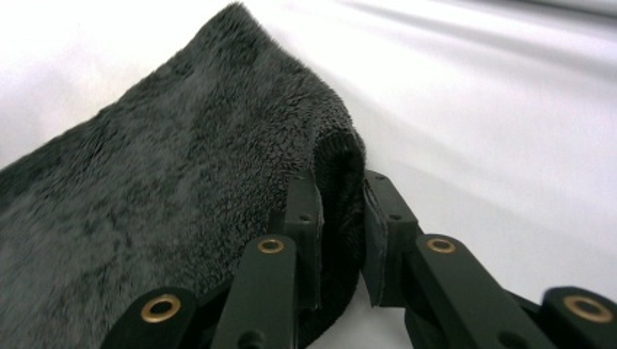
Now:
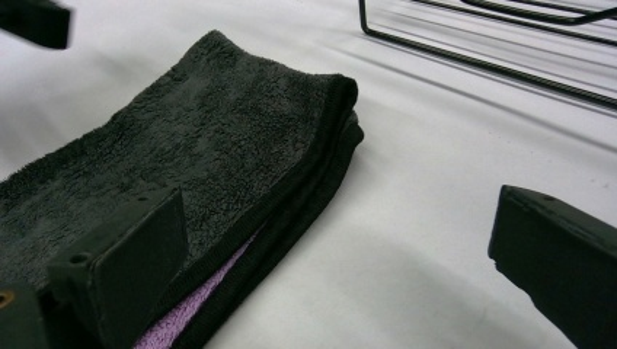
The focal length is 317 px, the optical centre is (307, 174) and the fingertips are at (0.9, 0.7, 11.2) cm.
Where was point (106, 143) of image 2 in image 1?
[83, 154]
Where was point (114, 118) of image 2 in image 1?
[99, 116]
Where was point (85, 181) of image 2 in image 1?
[52, 204]
